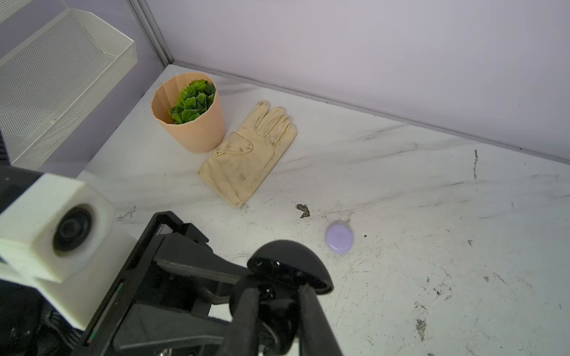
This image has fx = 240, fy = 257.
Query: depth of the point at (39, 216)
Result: 3.5 inches.
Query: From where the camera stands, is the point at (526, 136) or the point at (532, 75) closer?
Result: The point at (532, 75).
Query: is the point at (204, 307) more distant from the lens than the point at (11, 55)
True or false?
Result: False.
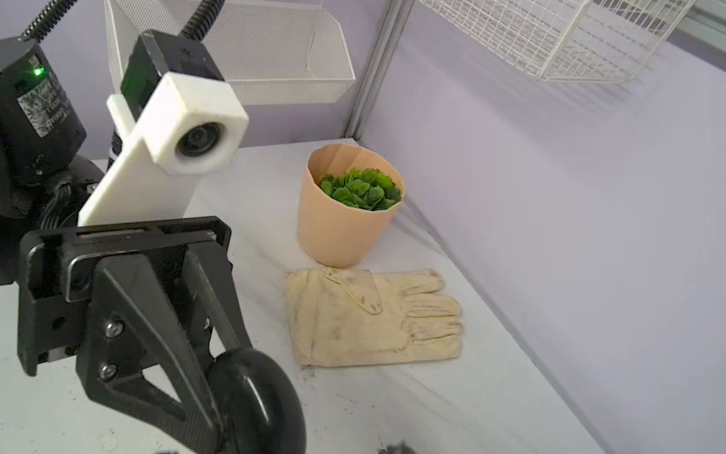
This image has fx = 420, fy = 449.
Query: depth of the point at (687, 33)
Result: 19.2 inches.
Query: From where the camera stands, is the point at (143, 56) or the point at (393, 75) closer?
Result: The point at (143, 56).
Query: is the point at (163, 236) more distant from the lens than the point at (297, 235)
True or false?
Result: False.
